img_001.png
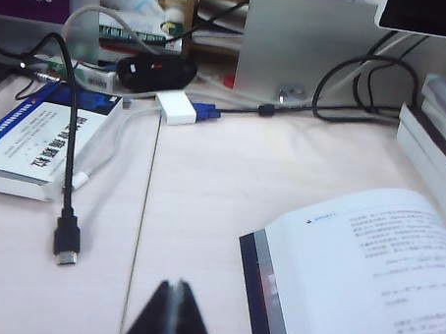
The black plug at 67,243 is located 28.3cm from the end effector's fingertips.
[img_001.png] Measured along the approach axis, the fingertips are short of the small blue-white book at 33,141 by 30.7cm.
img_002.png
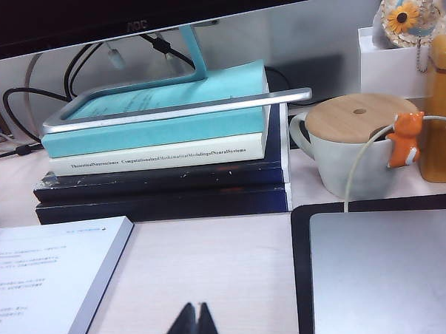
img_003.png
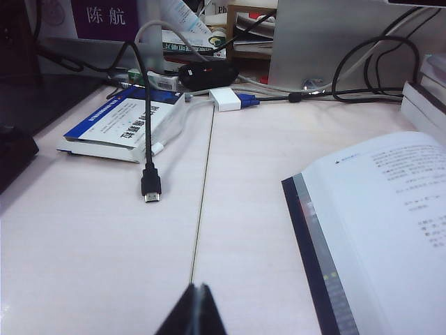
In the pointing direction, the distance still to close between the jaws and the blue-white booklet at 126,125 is 31.4cm.
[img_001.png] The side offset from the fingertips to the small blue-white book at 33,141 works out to 17.4cm to the left.
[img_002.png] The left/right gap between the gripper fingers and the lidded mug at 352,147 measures 11.3cm to the right.
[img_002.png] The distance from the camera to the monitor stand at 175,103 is 39.8cm.
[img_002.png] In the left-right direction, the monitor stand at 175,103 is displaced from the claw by 6.3cm to the left.
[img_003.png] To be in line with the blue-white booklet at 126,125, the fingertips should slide 12.5cm to the left.
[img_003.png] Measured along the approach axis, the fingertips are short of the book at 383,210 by 15.3cm.
